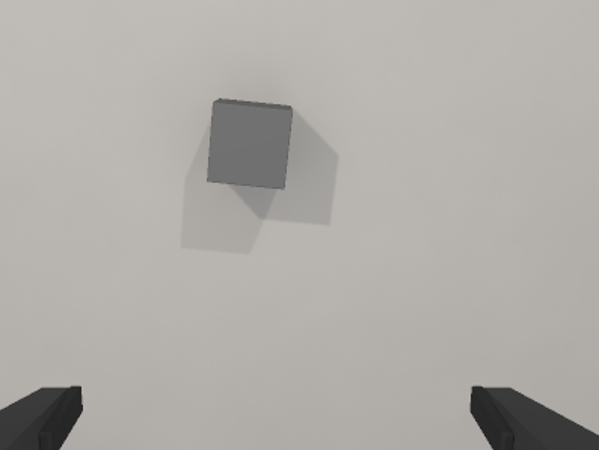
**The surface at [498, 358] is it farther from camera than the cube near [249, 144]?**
Yep.

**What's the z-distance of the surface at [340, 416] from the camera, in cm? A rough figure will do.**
30 centimeters.

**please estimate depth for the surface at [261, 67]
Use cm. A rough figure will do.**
26 centimeters.

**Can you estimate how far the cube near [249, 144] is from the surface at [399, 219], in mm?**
81 millimeters.

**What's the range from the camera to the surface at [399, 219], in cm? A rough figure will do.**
28 centimeters.

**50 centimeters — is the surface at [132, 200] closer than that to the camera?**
Yep.

